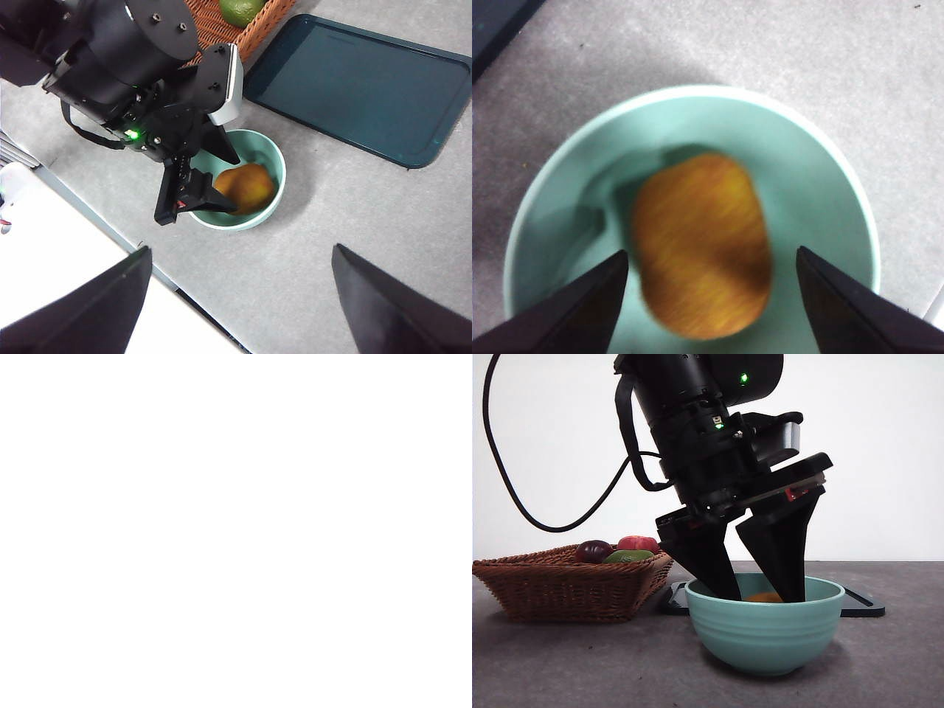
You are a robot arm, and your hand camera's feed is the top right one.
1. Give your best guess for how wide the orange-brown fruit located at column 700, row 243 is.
5.0 cm
